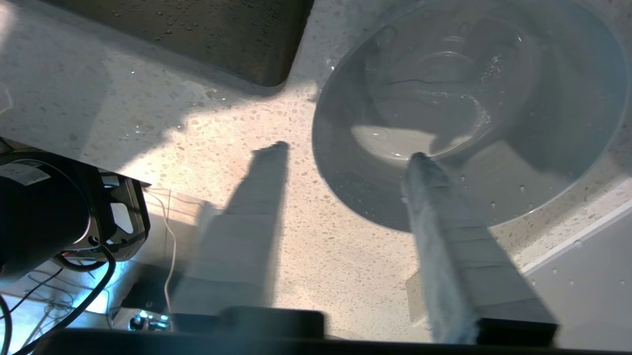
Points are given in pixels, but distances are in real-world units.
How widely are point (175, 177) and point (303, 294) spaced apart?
0.171 metres

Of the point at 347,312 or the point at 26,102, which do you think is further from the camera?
the point at 347,312

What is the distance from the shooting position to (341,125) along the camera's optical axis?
17.3 centimetres

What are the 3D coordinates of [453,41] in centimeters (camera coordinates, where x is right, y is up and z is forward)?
(6.5, 6.5, 15.3)

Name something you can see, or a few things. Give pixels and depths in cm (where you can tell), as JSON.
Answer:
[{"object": "sink", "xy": [197, 39]}, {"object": "speckled counter", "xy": [316, 256], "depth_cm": 28.2}]

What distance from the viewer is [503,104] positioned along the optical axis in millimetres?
166

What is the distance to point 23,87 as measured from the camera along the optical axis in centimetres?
19.5

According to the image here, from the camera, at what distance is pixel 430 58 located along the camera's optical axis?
15.8 centimetres

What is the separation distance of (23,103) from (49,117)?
0.015m

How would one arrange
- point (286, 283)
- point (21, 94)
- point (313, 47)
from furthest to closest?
point (286, 283)
point (21, 94)
point (313, 47)

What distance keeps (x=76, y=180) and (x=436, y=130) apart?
303mm

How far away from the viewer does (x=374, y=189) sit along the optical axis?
18.2 centimetres

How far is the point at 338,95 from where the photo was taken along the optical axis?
0.532 ft

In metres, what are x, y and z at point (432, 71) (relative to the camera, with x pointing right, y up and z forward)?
(0.059, 0.054, 0.162)

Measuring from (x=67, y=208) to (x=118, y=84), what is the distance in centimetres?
15.7

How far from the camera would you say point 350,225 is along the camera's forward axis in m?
0.250

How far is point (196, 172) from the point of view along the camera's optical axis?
0.229 m

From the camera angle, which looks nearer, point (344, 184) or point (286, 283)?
point (344, 184)
